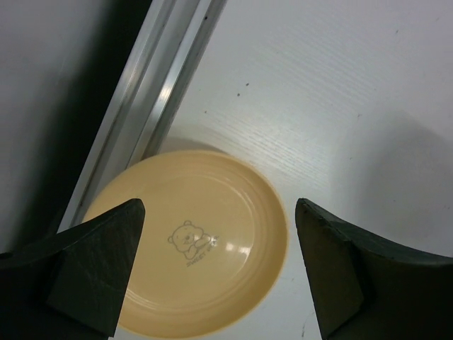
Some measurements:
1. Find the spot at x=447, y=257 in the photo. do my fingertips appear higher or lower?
In the photo, the fingertips appear higher than the spot at x=447, y=257.
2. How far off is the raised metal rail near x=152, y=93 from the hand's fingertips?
Estimated at 15 cm.
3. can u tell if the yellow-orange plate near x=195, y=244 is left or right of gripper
left
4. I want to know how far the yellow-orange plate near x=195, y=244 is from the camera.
Approximately 28 cm.
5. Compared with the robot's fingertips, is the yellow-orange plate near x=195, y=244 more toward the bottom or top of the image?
The yellow-orange plate near x=195, y=244 is closer to the bottom edge than the robot's fingertips.
